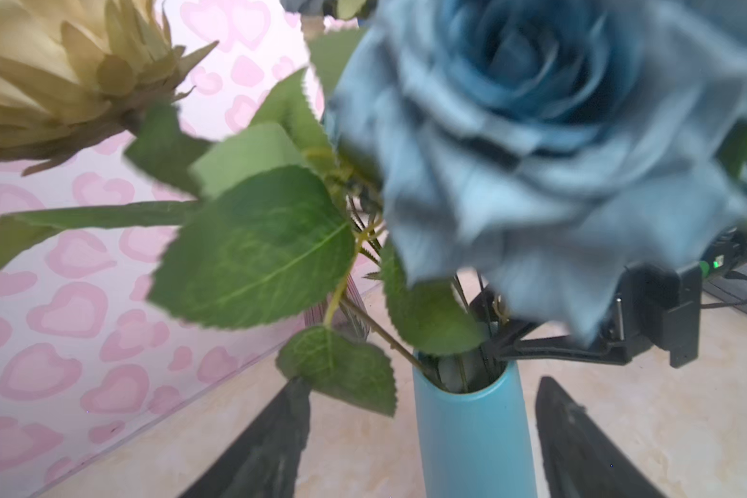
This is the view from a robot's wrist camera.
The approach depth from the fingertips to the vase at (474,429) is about 0.057 meters.
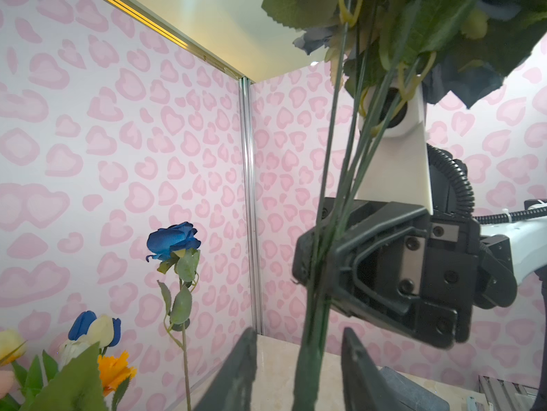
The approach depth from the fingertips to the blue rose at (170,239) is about 0.204 meters.
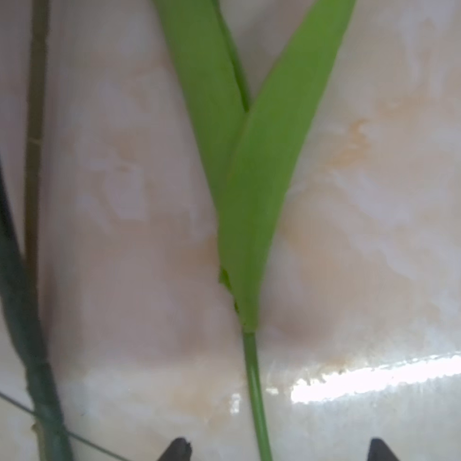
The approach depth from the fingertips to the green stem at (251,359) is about 0.032 meters.
